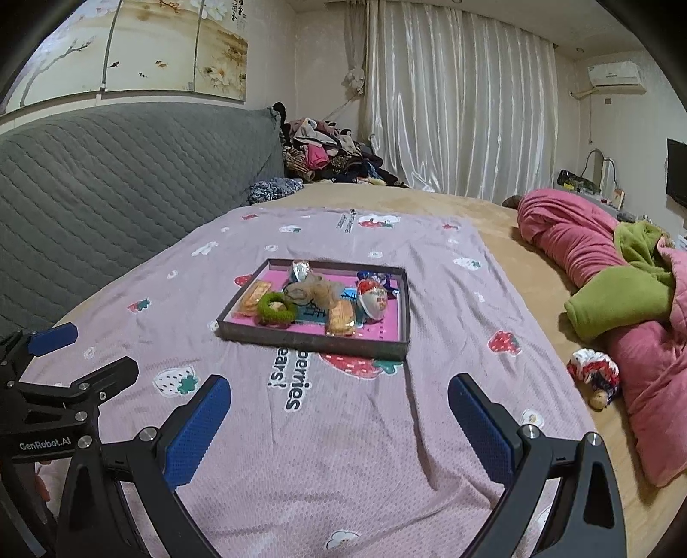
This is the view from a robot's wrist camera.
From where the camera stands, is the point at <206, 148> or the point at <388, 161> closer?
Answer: The point at <206, 148> is the nearer one.
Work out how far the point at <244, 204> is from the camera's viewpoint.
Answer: Roughly 1.26 m from the viewpoint.
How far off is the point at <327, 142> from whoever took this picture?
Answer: Roughly 1.79 m from the viewpoint.
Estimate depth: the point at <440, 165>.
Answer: Roughly 2.22 m from the viewpoint.
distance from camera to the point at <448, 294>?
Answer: The depth is 0.50 m.
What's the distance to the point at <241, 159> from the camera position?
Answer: I'd say 1.19 m.
